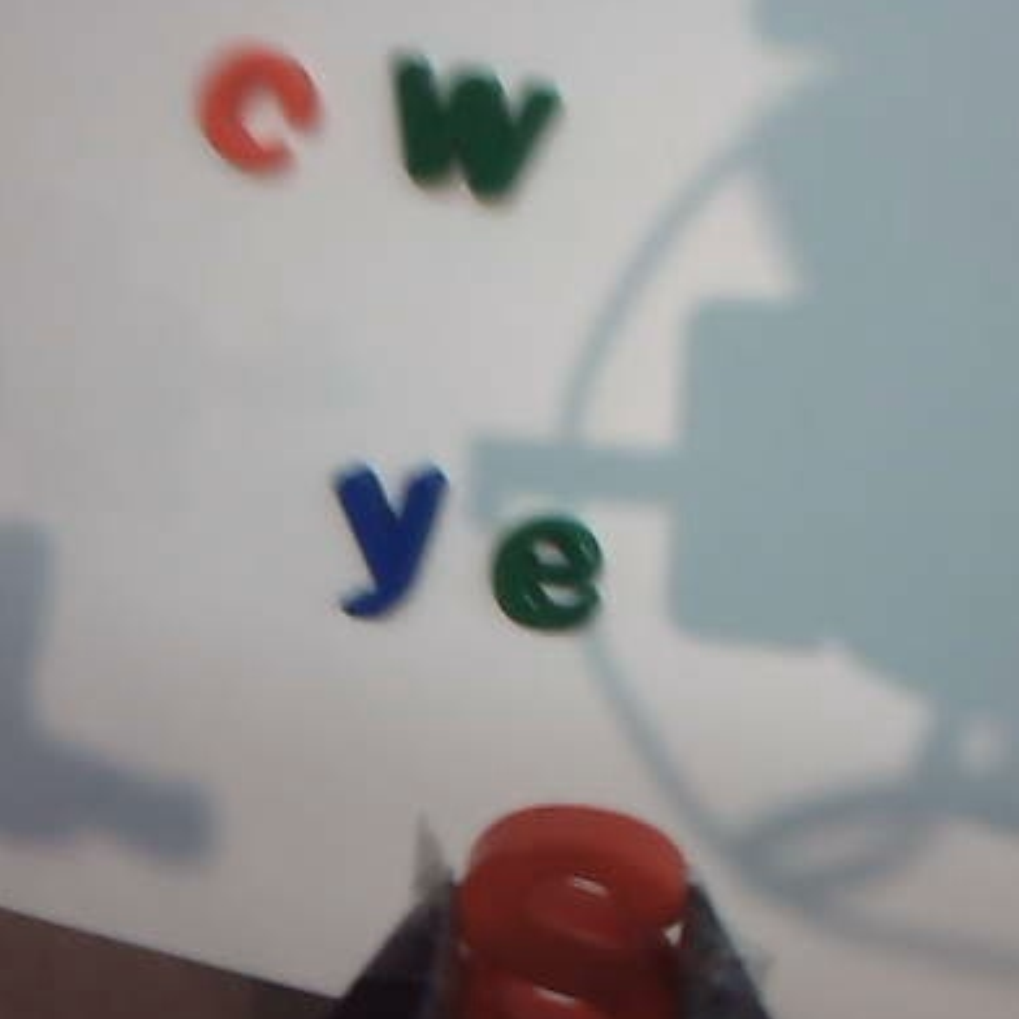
Measured across, the green letter at pixel 544,567 comes to 2.2 cm.
The green letter at pixel 544,567 has a depth from the camera of 23.6 cm.
